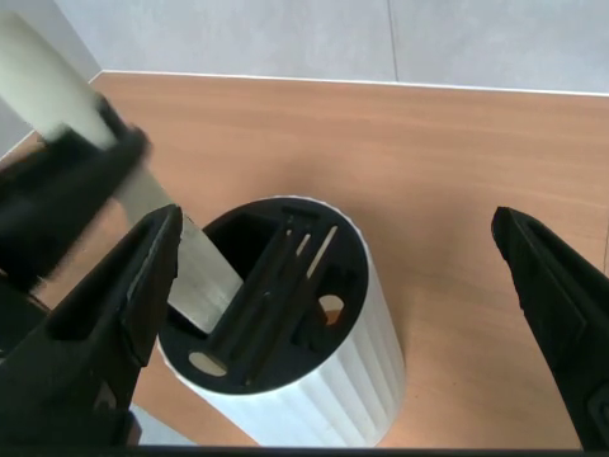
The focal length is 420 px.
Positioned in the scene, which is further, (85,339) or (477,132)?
(477,132)

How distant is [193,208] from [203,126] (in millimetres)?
220

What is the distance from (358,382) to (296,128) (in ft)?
1.66

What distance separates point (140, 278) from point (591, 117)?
63.3 cm

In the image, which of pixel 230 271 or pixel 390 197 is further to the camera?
pixel 390 197

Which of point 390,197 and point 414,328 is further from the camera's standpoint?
point 390,197

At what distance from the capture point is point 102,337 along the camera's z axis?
73 millimetres

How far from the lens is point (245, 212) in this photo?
306 millimetres

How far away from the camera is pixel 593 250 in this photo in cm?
42.7

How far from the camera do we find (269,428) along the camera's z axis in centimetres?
25.4

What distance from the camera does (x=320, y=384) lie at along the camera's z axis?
0.764 feet

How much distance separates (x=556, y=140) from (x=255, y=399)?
1.669 feet

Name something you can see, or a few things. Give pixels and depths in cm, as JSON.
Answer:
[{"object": "white slotted holder", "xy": [324, 373], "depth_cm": 23.0}]

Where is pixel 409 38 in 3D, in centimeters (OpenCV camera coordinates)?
(15.7, -28.6, 62.3)

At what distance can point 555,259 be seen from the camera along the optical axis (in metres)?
0.09

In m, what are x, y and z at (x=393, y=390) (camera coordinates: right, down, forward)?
(0.073, 0.133, 0.340)

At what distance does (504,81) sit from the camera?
0.61 metres

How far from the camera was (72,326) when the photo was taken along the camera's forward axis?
77 millimetres
